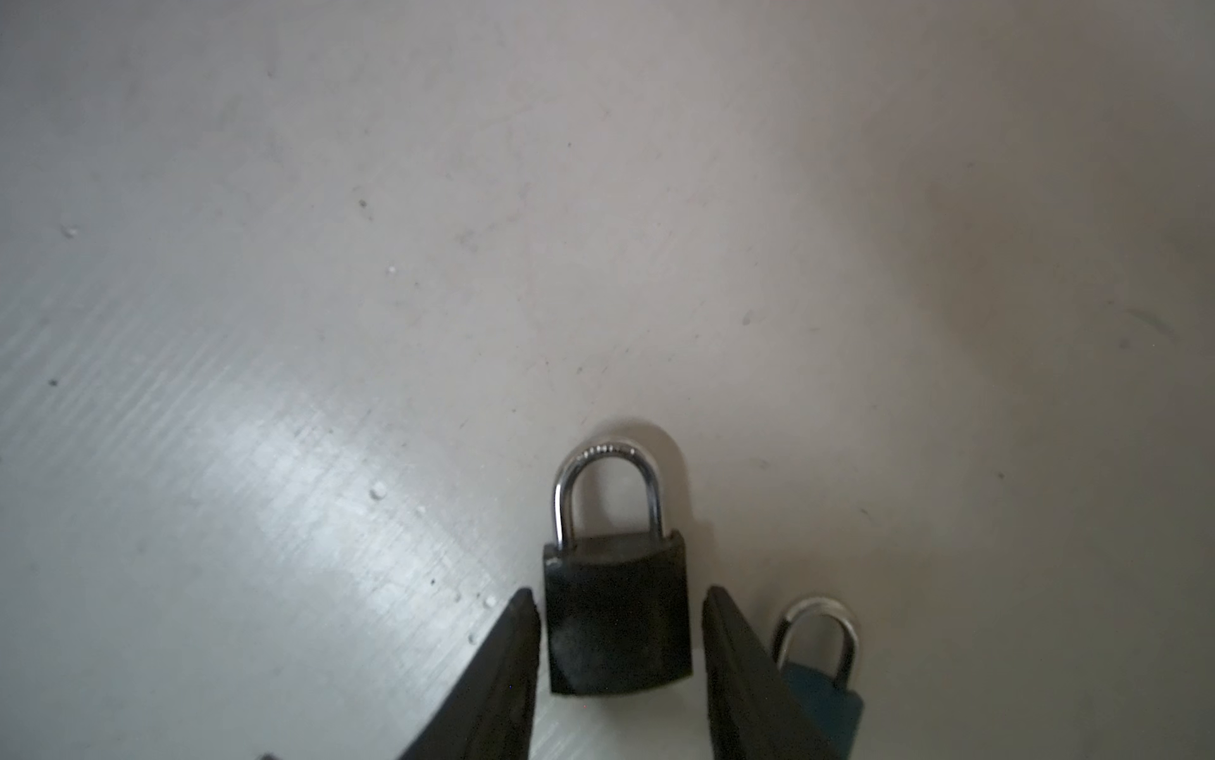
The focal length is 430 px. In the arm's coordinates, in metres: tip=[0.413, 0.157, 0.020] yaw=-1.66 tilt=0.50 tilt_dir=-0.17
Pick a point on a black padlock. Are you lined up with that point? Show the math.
Black padlock: pixel (614, 626)
Where the gripper would land: (617, 612)
Error right in the image ≈ -0.001 m
Error up in the image ≈ -0.002 m
Image right, in the arm's axes = (cos(yaw), sin(yaw)) = (cos(-1.66), sin(-1.66)) = (-0.089, -0.996)
Image up, in the arm's axes = (-sin(yaw), cos(yaw)) = (0.996, -0.089)
Move = error right × image right + error up × image up = -0.001 × (-0.089, -0.996) + (-0.002) × (0.996, -0.089) = (-0.002, 0.001) m
New position = tip + move = (0.413, 0.157) + (-0.002, 0.001) = (0.411, 0.158) m
Distance to move = √((-0.002)² + 0.001²) = 0.002 m
Lined up (within 0.02 m)? 0.002 < 0.02, so yes
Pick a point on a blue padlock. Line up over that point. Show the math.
Blue padlock: pixel (818, 684)
Where the gripper would land: (617, 612)
Error right in the image ≈ 0.046 m
Error up in the image ≈ -0.017 m
Image right, in the arm's axes = (cos(yaw), sin(yaw)) = (cos(-1.66), sin(-1.66)) = (-0.089, -0.996)
Image up, in the arm's axes = (-sin(yaw), cos(yaw)) = (0.996, -0.089)
Move = error right × image right + error up × image up = 0.046 × (-0.089, -0.996) + (-0.017) × (0.996, -0.089) = (-0.021, -0.044) m
New position = tip + move = (0.413, 0.157) + (-0.021, -0.044) = (0.392, 0.113) m
Distance to move = √((-0.021)² + (-0.044)²) = 0.049 m
Lined up already (within 0.02 m)? 0.049 ≥ 0.02, so no
